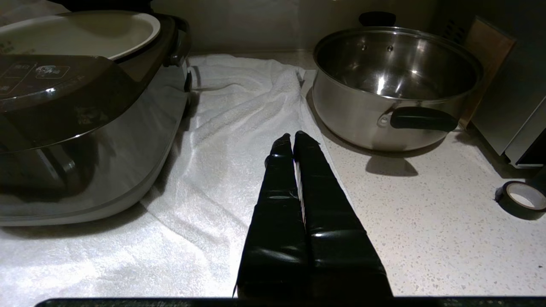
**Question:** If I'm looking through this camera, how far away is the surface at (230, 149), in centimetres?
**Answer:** 43 cm

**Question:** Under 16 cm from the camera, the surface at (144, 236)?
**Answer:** no

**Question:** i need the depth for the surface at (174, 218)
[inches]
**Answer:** 13 in

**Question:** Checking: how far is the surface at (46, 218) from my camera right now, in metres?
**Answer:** 0.29 m

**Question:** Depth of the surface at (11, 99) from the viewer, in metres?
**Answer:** 0.20 m

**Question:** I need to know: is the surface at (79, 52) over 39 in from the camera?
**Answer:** no

